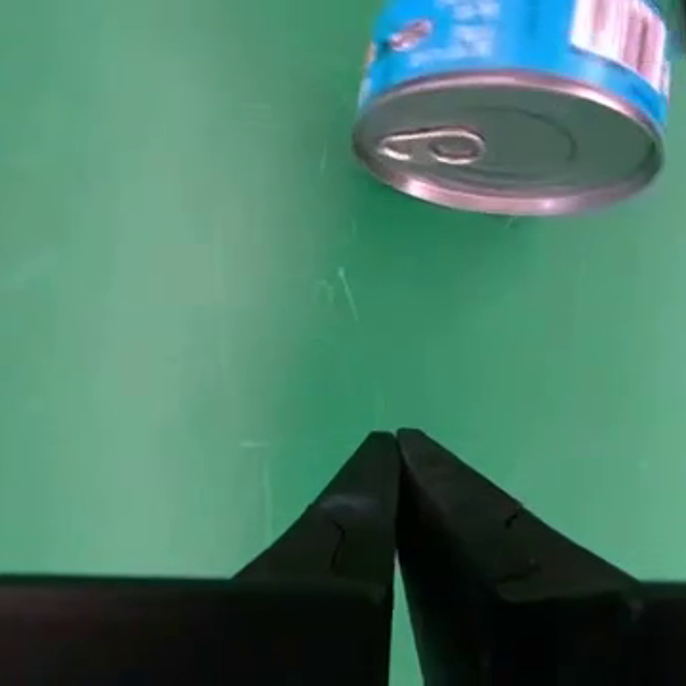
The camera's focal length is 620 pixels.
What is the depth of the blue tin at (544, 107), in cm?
14.4
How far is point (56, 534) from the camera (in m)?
0.21
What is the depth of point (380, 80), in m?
0.15
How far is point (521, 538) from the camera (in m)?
0.07
